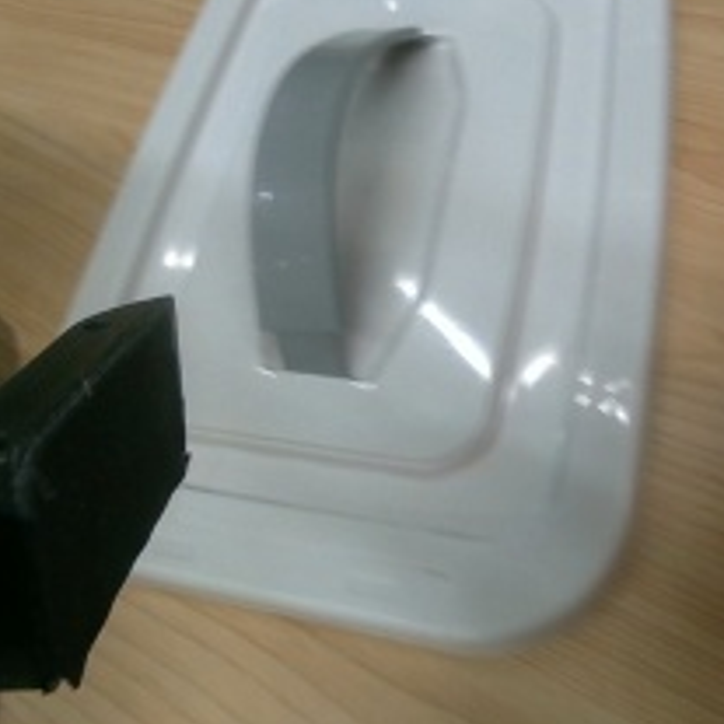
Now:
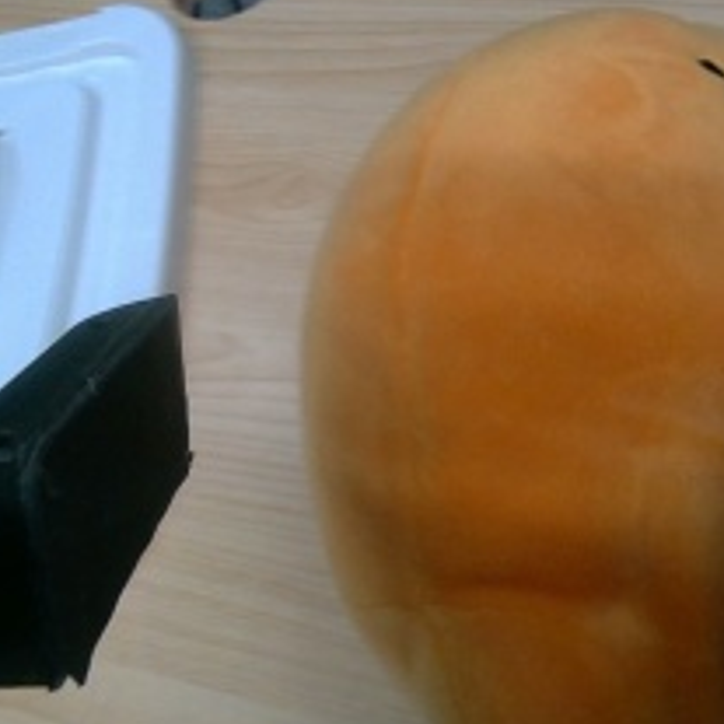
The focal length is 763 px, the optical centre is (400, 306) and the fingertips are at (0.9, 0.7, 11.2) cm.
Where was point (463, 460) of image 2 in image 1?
out of view
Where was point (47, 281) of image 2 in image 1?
[509, 225]
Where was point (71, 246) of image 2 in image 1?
[533, 190]
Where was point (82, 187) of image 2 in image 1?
[543, 121]
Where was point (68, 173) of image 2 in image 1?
[526, 101]
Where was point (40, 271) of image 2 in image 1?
[499, 211]
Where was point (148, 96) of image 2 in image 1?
[625, 29]
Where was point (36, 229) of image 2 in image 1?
[490, 160]
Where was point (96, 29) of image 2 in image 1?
out of view
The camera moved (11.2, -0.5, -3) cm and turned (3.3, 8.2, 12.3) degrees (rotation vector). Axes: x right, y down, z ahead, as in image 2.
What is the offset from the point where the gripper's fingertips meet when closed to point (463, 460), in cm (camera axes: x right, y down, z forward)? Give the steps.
In image 1: out of view, so can't triangulate
Depth by eye ≈ 10.7 cm
Right of the camera = (x - centre x) · depth / focal length = (463 - 400) · 10.7 / 763 = 0.9 cm
Down from the camera = (y - centre y) · depth / focal length = (460 - 306) · 10.7 / 763 = 2.2 cm
From the fingertips = (right, down, depth) - fingertips = (0.9, 2.2, 10.7) - (0.9, 0.7, 11.2) = (0.0, 1.5, -0.5) cm
Would closing now pinch that exact spot? maybe
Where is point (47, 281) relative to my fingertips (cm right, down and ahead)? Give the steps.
In image 1: (509, 225)
Lens distortion: small
With the camera's turn undone = (509, 225) rotated by (-3.3, -8.2, -12.3) degrees = (385, 260)
Parallax in x = 385 - 47 = 338 px
Pixels from centre = 385 - 400 = -15 px
Depth = (focal length · move right - pixels from centre · move ahead) / parallax = (763 · 11.2 - (-15) · (-3)) / 338 = (8545.6 - 45) / 338 = 8500.6 / 338 = 25.1 cm
Right of the camera = (x - centre x) · depth / focal length = (47 - 400) · 25.1 / 763 = -11.6 cm
Down from the camera = (y - centre y) · depth / focal length = (281 - 306) · 25.1 / 763 = -0.8 cm
From the fingertips = (right, down, depth) - fingertips = (-11.6, -0.8, 25.1) - (0.9, 0.7, 11.2) = (-12.5, -1.5, 13.9) cm
Would closing now pinch that exact spot? no
